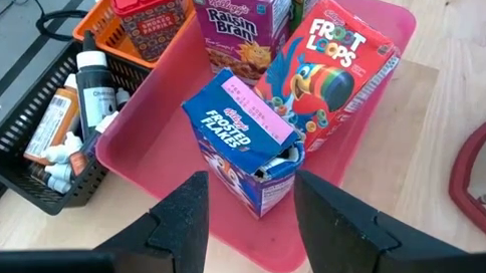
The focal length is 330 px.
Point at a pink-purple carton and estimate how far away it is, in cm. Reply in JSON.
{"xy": [240, 2], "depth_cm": 24.8}
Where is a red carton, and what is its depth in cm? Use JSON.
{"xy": [328, 68], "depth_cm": 25.6}
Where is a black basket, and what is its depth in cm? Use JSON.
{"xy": [14, 134], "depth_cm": 31.9}
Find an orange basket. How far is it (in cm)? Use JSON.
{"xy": [105, 25], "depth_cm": 36.9}
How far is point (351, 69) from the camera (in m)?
0.248
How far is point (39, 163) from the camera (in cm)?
31.6
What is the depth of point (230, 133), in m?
0.199
